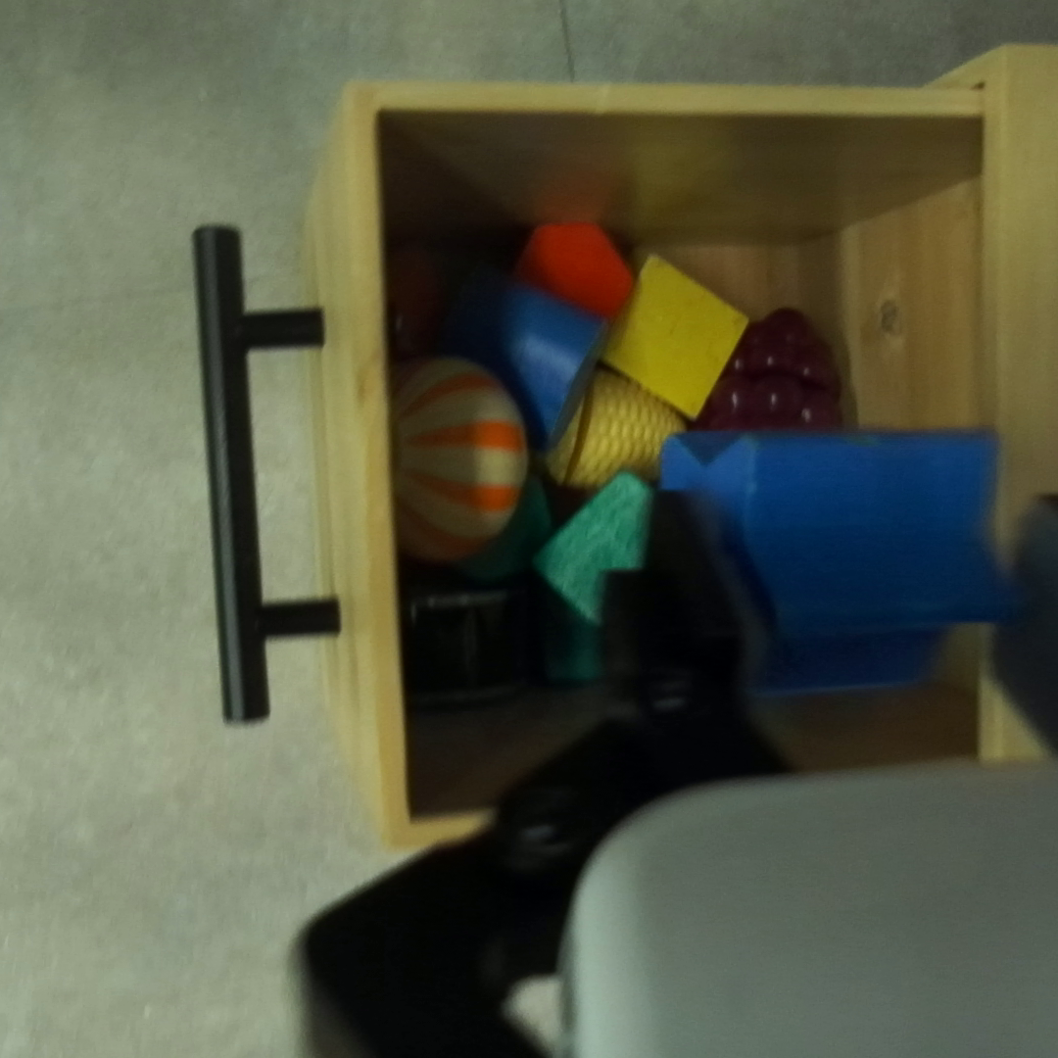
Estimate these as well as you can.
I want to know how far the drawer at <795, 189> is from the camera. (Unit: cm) 28.6
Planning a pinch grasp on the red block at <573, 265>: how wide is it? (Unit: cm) 3.3
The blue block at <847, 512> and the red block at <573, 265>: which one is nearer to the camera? blue block
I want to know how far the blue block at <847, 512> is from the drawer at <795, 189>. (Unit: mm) 171
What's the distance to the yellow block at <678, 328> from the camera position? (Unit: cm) 33.2
